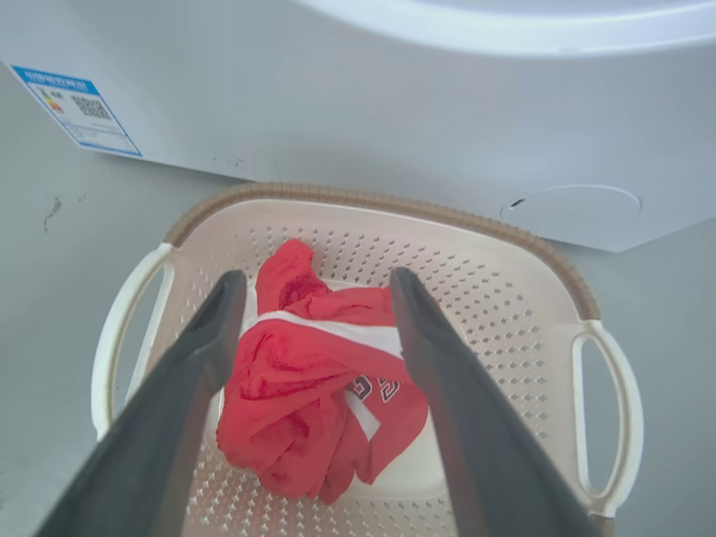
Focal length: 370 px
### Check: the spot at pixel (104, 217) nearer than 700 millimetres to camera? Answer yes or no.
Yes.

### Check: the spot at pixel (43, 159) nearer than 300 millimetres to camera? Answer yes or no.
No.

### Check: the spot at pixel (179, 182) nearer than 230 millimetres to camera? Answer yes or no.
No.

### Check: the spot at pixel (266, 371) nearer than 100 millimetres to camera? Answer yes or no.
No.

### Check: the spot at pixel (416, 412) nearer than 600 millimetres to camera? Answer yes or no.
Yes.

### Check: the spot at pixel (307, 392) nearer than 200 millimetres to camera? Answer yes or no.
No.

